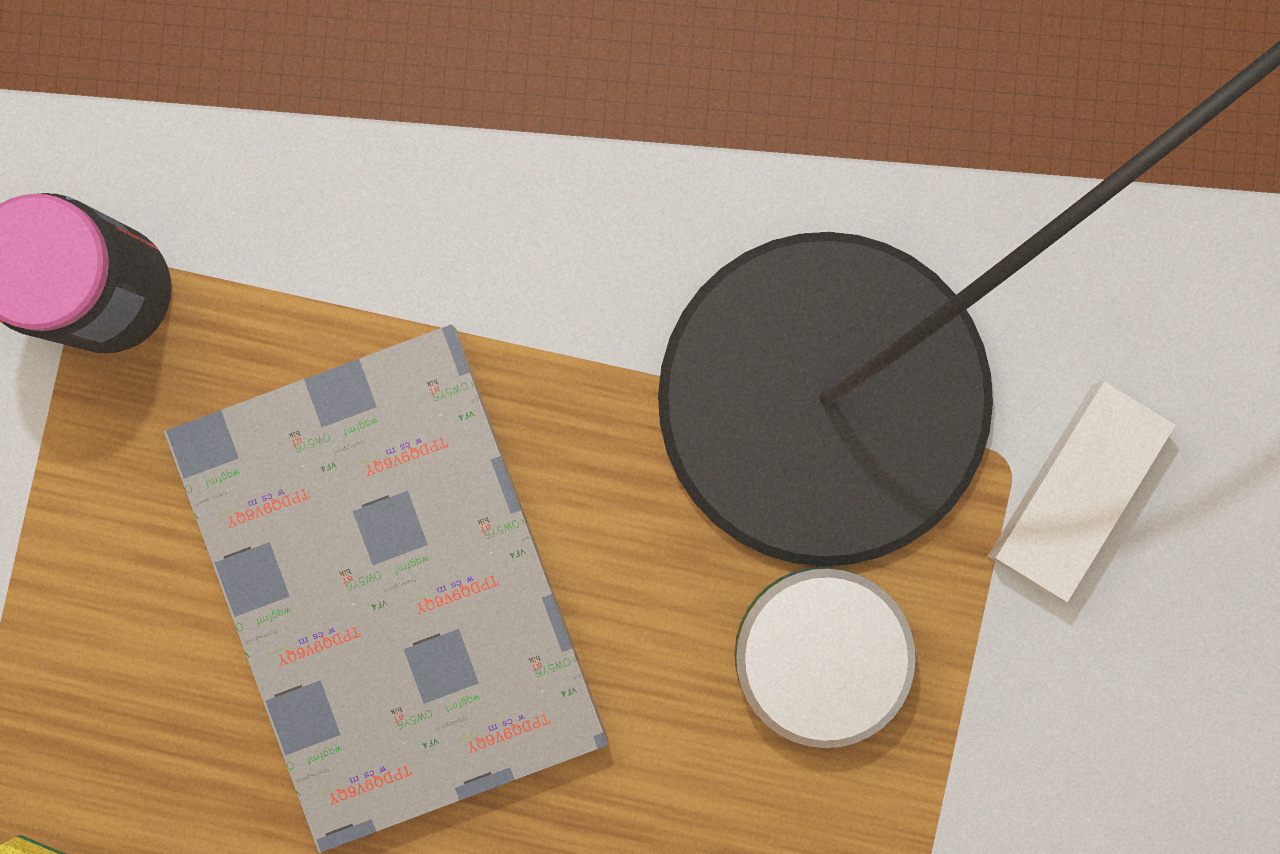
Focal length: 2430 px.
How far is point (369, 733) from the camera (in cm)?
115.8
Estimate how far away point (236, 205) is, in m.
1.192
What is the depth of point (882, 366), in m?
1.016
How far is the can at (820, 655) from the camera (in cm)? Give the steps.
Physical size: about 8.6 cm
Opposite edges: (743, 617), (905, 698)
Size in pixels = sqrt((905 - 743)^2 + (698 - 617)^2) = 181 px
Depth = focal length * physical size / size in pixels = 2430 * 8.6 / 181 = 115.5 cm
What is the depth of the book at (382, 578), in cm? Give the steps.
Physical size: about 21.4 cm
Opposite edges: (308, 377), (464, 798)
Size in pixels = sqrt((464 - 308)^2 + (798 - 377)^2) = 449 px
Depth = focal length * physical size / size in pixels = 2430 * 21.4 / 449 = 115.8 cm
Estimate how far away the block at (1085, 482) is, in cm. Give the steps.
Physical size: about 10.0 cm
Opposite edges: (1026, 580), (1136, 401)
Size in pixels = sqrt((1136 - 1026)^2 + (580 - 401)^2) = 210 px
Depth = focal length * physical size / size in pixels = 2430 * 10.0 / 210 = 115.7 cm
